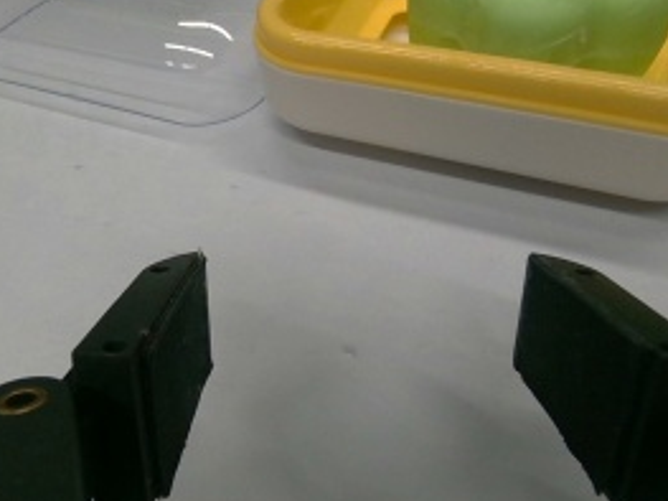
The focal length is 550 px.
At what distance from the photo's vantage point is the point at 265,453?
0.112 m

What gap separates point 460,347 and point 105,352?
0.081 m

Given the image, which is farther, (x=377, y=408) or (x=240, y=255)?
(x=240, y=255)

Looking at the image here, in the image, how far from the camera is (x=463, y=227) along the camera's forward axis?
14.5 centimetres

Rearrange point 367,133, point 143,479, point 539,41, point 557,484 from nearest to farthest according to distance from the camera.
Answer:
point 143,479, point 557,484, point 539,41, point 367,133

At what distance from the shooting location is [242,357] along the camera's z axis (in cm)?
12.6

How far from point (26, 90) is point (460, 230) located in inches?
6.50

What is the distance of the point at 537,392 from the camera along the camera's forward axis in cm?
10.8

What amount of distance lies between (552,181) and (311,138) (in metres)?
0.071

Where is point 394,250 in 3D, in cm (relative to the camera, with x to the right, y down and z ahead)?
(1.5, 0.0, 14.2)

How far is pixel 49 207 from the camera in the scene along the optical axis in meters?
0.162

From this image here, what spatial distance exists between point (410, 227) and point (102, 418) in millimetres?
98

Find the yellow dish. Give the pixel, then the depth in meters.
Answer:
[542, 92], 0.125 meters

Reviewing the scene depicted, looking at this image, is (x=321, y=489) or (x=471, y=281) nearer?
(x=321, y=489)

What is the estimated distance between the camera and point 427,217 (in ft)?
0.486

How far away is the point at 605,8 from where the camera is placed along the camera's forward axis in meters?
0.130

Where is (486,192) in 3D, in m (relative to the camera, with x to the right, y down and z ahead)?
(0.041, -0.016, 0.153)

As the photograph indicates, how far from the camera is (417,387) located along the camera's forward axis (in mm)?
118
